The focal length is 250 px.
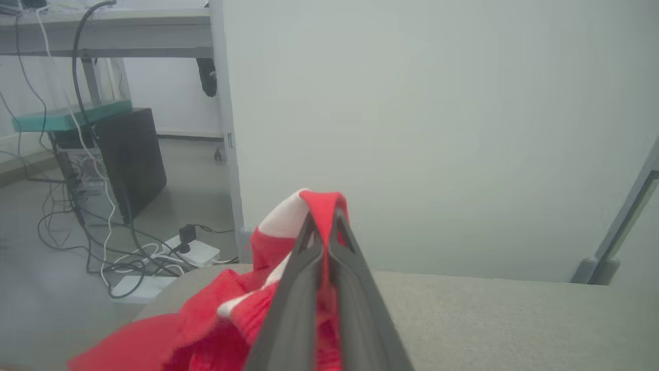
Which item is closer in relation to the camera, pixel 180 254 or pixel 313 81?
pixel 313 81

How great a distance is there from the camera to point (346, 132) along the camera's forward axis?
541 mm

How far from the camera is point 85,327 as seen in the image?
754mm

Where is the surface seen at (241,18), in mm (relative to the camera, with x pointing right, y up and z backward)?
(-160, 301, -472)

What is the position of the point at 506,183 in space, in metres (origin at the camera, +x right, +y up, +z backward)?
(0.403, -0.011, -0.560)

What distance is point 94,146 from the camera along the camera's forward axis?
3.093ft

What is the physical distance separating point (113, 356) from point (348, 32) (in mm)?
562

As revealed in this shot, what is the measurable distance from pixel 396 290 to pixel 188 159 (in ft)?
6.80

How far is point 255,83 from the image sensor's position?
1.695ft

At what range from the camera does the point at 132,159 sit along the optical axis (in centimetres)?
119.0

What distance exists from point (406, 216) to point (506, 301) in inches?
11.23

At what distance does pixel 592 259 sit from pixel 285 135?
83.6 cm

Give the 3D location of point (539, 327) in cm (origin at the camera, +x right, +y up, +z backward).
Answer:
(26.0, -18.1, -29.5)

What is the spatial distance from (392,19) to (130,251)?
49.28 inches

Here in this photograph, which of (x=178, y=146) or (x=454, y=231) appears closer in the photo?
(x=454, y=231)

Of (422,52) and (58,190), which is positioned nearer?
(422,52)

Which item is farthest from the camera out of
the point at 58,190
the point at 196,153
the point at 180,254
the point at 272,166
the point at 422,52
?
the point at 196,153

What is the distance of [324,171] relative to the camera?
58.1cm

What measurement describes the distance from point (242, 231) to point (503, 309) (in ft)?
1.88

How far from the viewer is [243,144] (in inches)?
22.72

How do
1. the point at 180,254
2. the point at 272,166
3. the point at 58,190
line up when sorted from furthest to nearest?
the point at 58,190 → the point at 180,254 → the point at 272,166

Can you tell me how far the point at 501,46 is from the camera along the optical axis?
0.46 metres

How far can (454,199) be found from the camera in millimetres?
582
